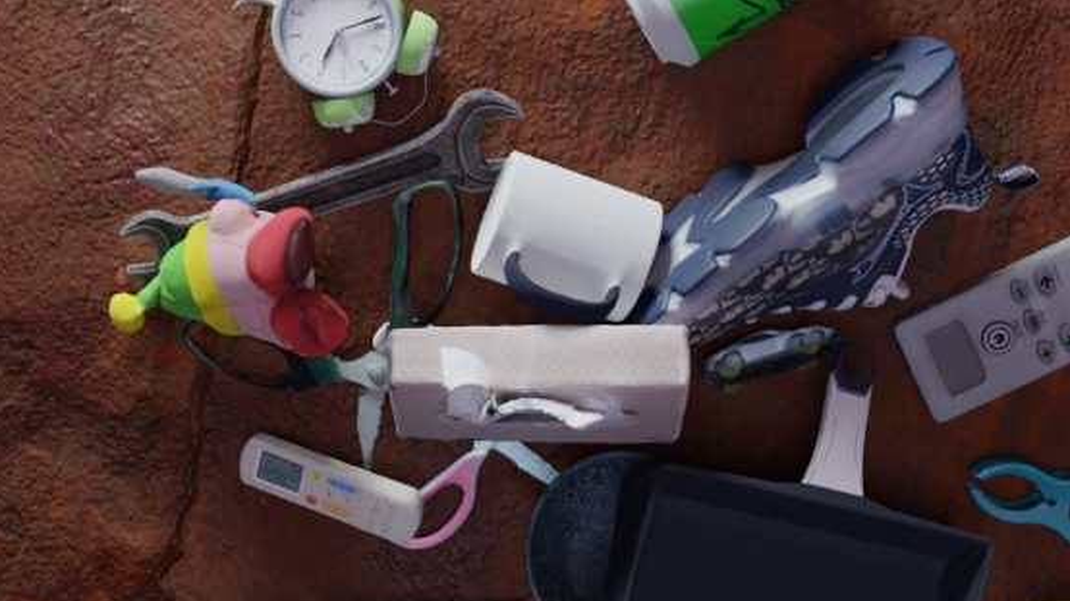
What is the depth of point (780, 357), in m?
1.126
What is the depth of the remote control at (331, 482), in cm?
116.0
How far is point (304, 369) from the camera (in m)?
1.124
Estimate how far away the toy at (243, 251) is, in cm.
108.4
